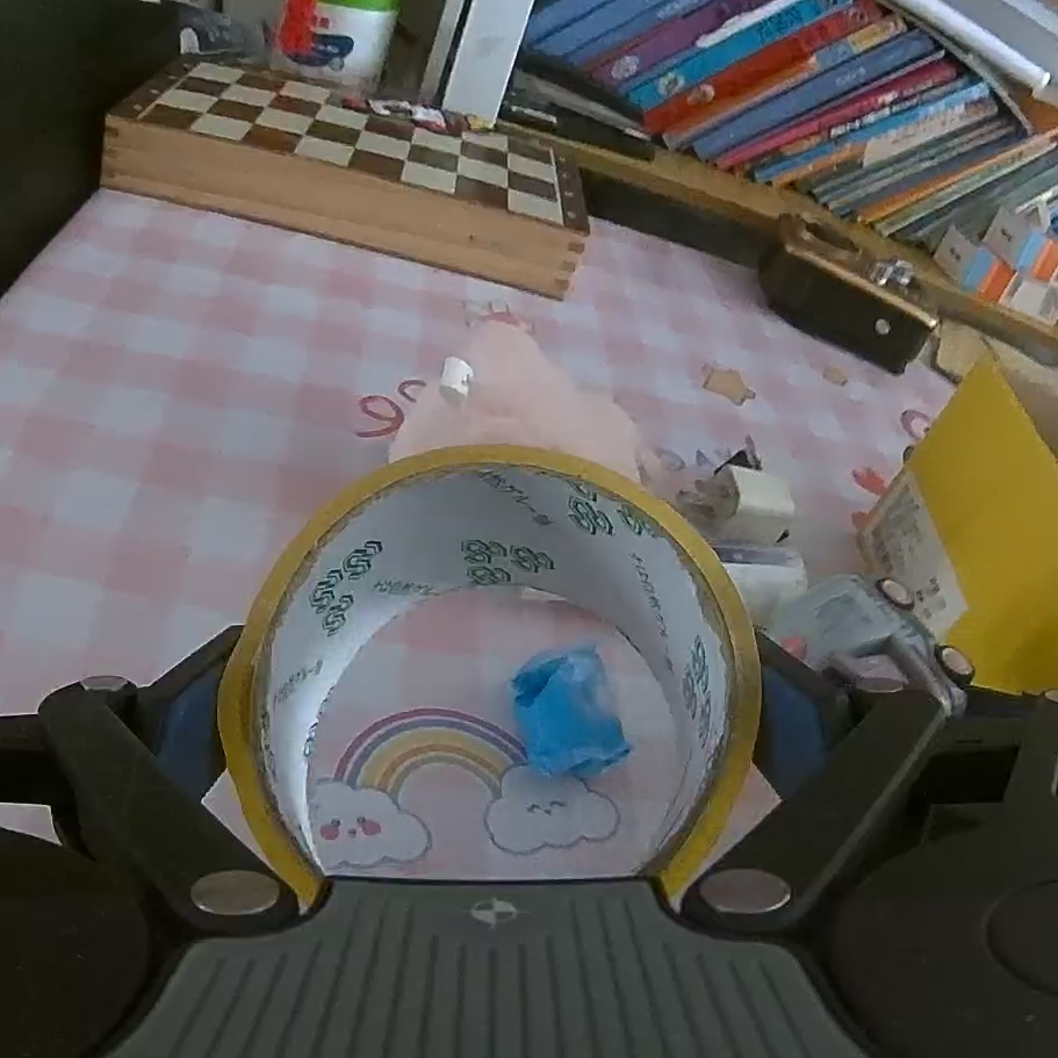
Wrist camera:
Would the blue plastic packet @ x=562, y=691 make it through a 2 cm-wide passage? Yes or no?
No
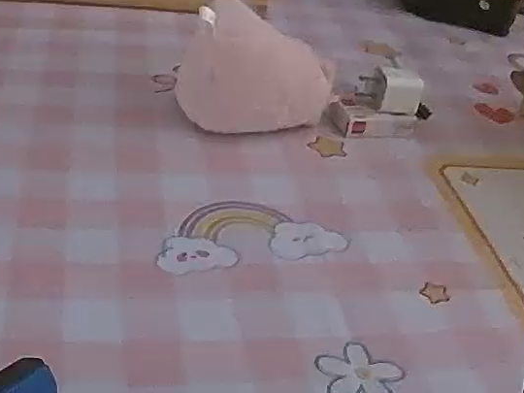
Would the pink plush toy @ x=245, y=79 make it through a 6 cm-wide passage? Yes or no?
No
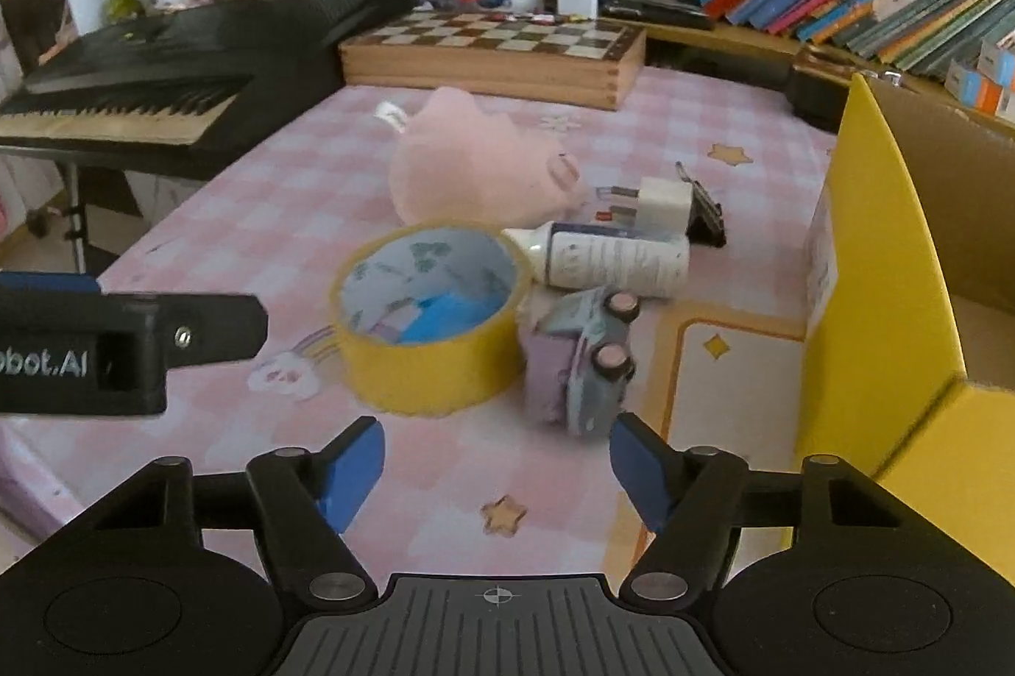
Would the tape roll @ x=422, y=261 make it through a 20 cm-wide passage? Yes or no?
Yes
